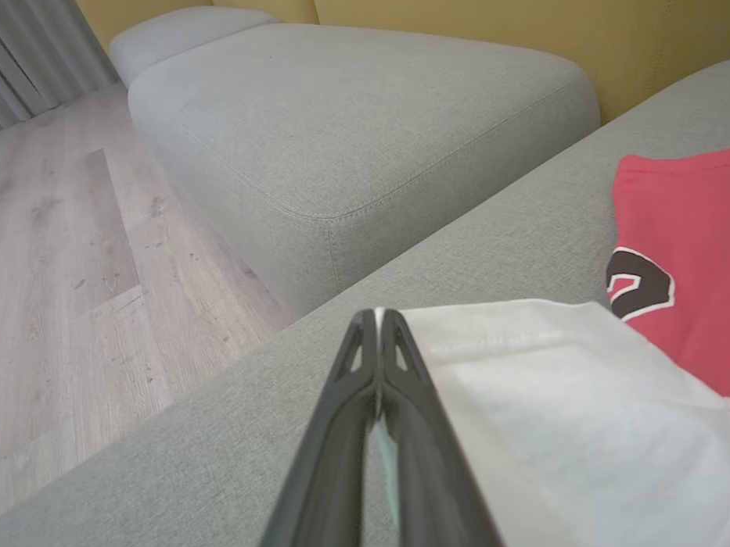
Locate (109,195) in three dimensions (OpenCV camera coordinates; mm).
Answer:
(-921, -281, 1392)

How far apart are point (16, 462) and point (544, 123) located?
105.7cm

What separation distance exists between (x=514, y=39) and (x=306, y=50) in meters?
0.41

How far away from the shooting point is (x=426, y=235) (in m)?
0.44

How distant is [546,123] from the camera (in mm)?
516

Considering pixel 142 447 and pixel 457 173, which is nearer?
pixel 142 447

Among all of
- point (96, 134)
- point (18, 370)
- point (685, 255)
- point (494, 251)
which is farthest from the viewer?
point (96, 134)

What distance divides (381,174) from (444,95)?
0.18m

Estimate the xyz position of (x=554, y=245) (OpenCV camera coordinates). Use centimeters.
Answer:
(13.2, -2.0, 26.3)

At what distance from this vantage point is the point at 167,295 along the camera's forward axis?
930mm

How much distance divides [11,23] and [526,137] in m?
3.33

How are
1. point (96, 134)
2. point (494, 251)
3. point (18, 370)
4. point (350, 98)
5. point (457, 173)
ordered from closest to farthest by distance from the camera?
point (494, 251) < point (457, 173) < point (350, 98) < point (18, 370) < point (96, 134)

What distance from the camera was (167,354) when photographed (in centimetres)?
79.3

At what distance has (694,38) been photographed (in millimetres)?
561

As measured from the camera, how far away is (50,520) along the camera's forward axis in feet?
0.67

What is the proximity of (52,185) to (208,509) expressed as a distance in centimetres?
192.4

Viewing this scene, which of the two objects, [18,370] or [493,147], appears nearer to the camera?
[493,147]

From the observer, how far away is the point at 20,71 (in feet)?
8.12

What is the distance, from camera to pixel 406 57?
650 millimetres

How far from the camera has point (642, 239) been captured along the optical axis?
23.6 centimetres

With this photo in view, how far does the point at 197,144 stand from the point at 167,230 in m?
0.57

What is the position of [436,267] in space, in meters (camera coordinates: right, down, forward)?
(0.053, -0.004, 0.284)

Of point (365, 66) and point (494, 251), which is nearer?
point (494, 251)
